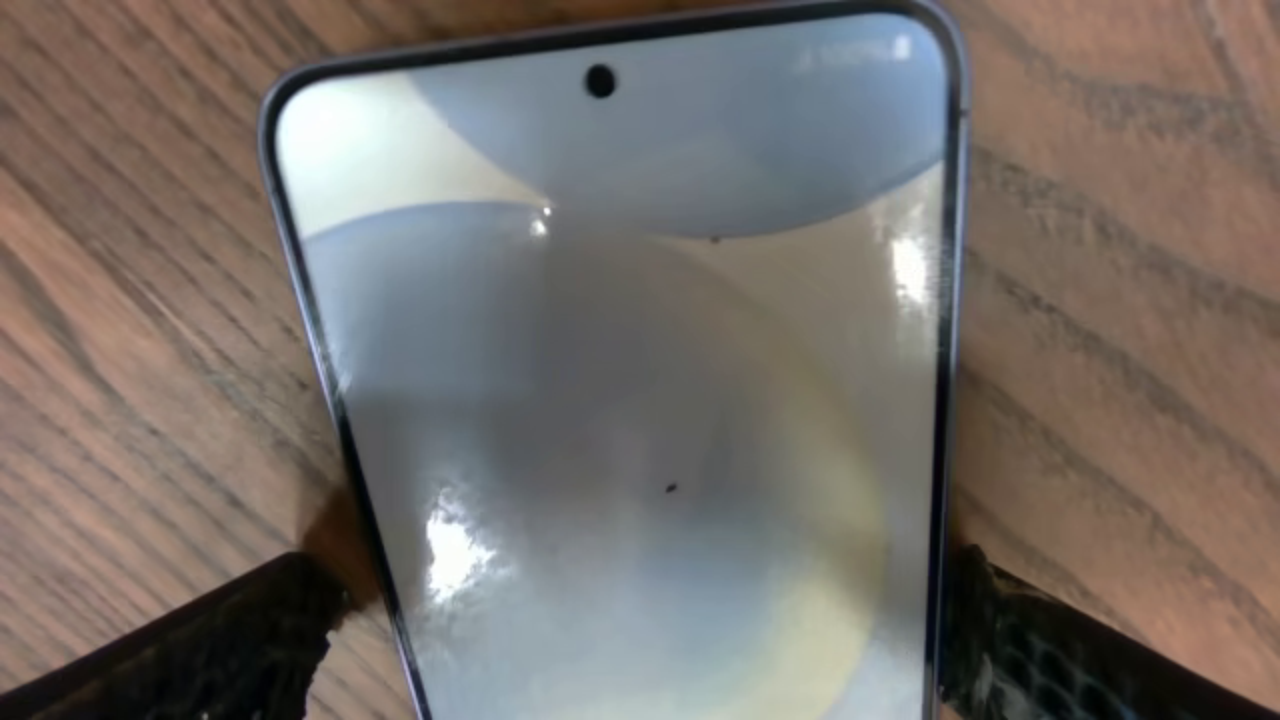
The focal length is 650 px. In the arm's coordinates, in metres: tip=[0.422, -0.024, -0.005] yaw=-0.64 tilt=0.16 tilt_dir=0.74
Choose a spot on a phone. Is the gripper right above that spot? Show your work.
Phone: at (621, 219)
Spot straight below the gripper: (635, 590)
Error right in the image ≈ -0.002 m
Error up in the image ≈ 0.053 m
Image right, in the arm's axes = (cos(yaw), sin(yaw)) = (cos(-0.64), sin(-0.64)) = (0.802, -0.597)
Image up, in the arm's axes = (-sin(yaw), cos(yaw)) = (0.597, 0.802)
Move = error right · image right + error up · image up = -0.002 · (0.802, -0.597) + 0.053 · (0.597, 0.802) = (0.030, 0.044) m
Target = tip + move = (0.422, -0.024) + (0.030, 0.044) = (0.452, 0.020) m
Length of the move = √(0.030² + 0.044²) = 0.053 m
Lined up (within 0.02 m)? 0.053 ≥ 0.02, so no
